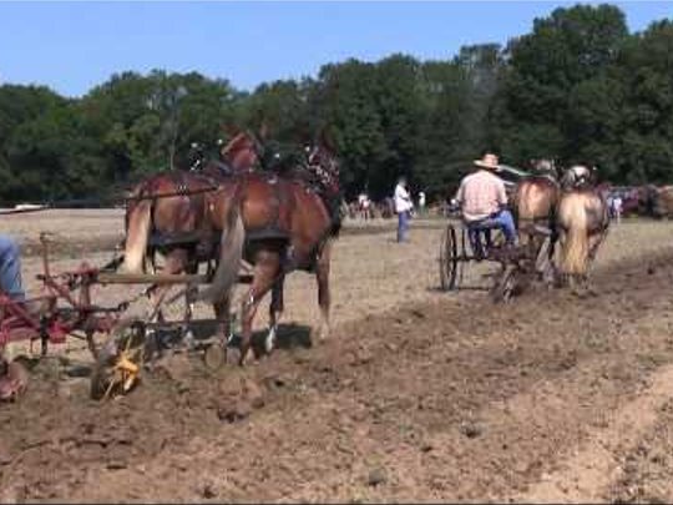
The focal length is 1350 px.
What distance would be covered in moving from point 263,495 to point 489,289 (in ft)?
43.6

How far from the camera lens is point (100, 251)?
3107 centimetres

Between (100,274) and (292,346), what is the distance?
2.76m

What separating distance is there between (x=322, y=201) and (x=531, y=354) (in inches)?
104

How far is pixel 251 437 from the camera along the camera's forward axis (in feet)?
26.2

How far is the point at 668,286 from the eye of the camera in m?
19.6

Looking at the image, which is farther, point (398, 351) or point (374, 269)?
point (374, 269)

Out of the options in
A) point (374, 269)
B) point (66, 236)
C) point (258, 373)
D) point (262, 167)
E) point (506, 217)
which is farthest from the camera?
point (66, 236)

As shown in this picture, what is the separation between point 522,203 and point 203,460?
40.0ft

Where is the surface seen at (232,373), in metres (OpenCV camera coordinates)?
(-0.79, 0.92, 10.24)

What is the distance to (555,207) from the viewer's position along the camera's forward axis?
1885cm

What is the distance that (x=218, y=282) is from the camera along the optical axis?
10897 mm

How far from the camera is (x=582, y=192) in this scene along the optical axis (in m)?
18.8

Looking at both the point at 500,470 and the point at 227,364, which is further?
the point at 227,364

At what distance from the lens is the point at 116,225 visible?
50.0 m

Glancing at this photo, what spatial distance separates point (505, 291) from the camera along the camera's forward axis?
1761 cm

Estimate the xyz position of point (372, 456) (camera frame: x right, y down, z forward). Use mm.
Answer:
(197, 1136, 7502)

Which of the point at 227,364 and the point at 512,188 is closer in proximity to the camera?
the point at 227,364

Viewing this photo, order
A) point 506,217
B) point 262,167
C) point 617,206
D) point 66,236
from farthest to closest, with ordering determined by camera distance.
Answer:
point 617,206 → point 66,236 → point 506,217 → point 262,167

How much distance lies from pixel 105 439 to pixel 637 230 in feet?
143

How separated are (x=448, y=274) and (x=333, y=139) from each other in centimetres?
533

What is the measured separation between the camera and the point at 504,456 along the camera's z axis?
7709 millimetres

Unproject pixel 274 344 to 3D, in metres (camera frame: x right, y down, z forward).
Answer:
(-0.59, 0.88, 12.86)
